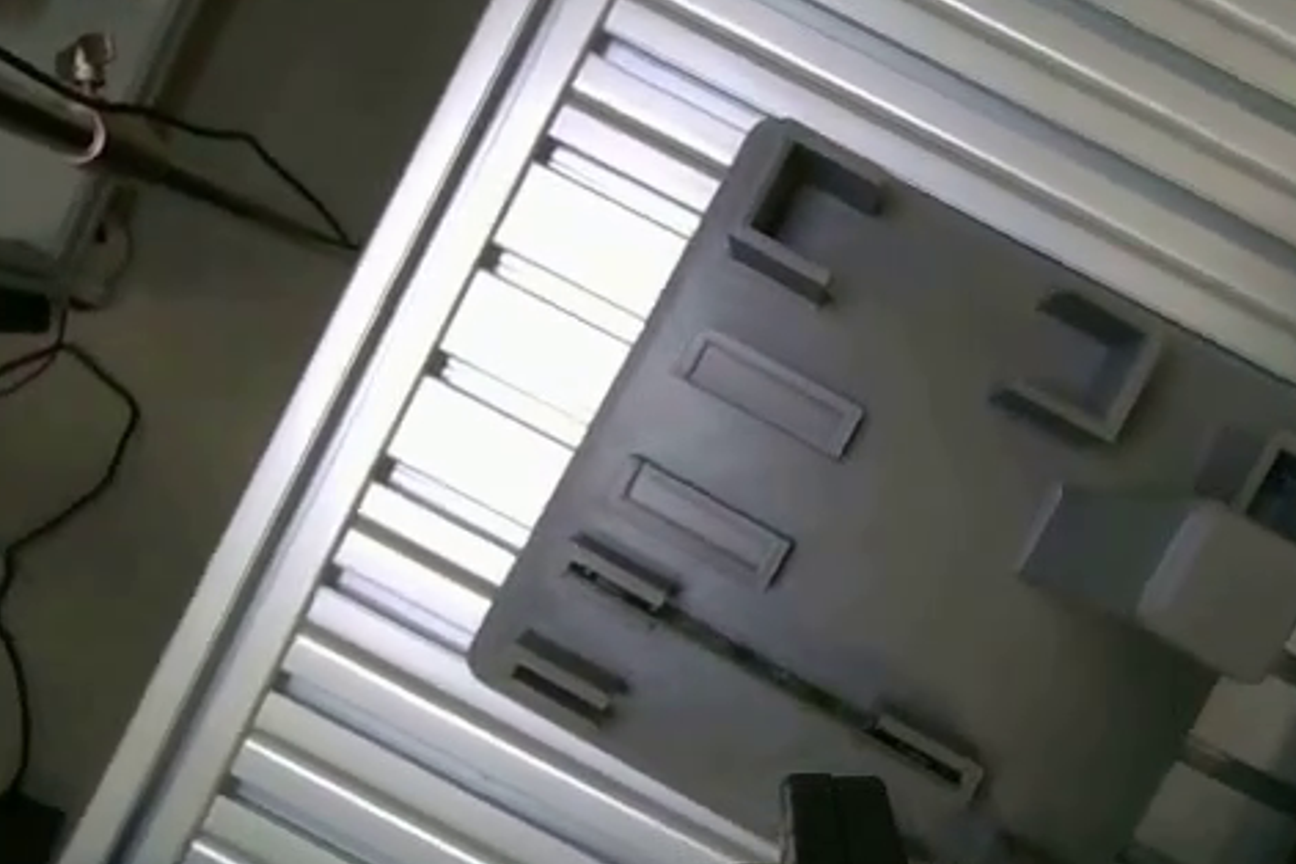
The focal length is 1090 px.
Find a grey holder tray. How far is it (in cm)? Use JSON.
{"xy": [914, 513], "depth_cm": 34.7}
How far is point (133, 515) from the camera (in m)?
1.200
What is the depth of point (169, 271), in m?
1.193
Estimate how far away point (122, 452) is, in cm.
119.9
